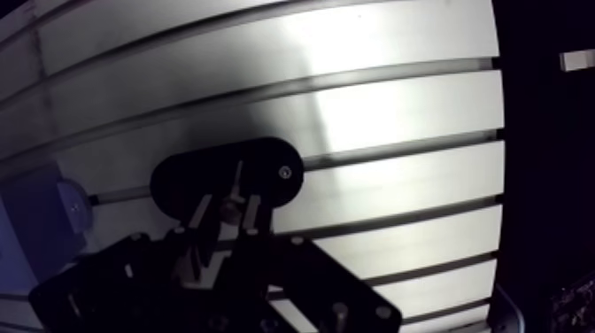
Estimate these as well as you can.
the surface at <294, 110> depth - 0.207 m.
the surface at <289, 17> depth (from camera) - 0.189 m.
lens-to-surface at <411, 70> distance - 0.202 m.
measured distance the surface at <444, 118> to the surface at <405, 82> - 0.036 m.
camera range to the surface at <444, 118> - 0.204 m.
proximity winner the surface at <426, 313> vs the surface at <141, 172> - The surface at <141, 172>.
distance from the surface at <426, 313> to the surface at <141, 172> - 0.255 m.
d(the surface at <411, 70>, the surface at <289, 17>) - 0.084 m.
